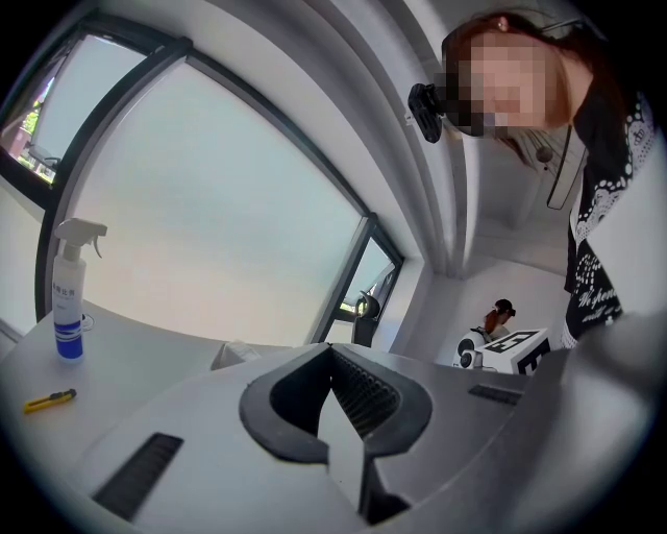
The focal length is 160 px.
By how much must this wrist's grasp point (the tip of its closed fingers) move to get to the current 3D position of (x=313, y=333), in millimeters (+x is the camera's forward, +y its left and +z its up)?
(1064, 155, -461)

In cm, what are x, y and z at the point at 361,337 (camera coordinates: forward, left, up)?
(77.9, -15.3, -36.7)

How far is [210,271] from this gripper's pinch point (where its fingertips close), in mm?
799

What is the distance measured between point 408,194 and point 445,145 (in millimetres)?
463

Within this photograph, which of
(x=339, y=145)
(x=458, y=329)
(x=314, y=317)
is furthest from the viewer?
(x=458, y=329)

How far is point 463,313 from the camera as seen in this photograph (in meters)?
1.92

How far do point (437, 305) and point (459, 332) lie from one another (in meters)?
0.54

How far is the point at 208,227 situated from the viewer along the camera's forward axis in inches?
23.70

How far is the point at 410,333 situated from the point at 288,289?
203.7cm

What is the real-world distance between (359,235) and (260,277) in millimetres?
810

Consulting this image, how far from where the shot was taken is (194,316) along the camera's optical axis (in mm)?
620

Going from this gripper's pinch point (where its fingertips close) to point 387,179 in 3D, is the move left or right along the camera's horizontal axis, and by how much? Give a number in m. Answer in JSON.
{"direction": "right", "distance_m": 0.318}

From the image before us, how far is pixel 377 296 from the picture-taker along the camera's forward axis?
74.18 inches

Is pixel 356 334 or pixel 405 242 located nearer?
pixel 356 334

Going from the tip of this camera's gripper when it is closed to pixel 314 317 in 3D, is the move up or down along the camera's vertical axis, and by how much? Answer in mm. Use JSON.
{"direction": "down", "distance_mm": 340}

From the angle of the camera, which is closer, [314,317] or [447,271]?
[314,317]

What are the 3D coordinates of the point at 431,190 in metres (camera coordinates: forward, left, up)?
(0.967, -0.730, 0.566)

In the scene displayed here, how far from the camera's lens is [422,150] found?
699mm

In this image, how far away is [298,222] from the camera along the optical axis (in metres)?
0.92

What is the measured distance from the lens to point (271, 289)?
35.53 inches

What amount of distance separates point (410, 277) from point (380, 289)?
0.38 metres

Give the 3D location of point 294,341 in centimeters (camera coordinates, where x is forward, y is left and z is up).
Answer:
(111.9, 28.6, -56.5)

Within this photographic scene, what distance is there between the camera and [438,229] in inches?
53.21

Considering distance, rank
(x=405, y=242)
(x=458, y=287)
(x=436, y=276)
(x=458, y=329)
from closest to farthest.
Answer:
(x=405, y=242)
(x=458, y=329)
(x=458, y=287)
(x=436, y=276)

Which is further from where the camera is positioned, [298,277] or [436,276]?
[436,276]

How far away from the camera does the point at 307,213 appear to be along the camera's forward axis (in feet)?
3.12

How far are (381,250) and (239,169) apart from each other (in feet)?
4.75
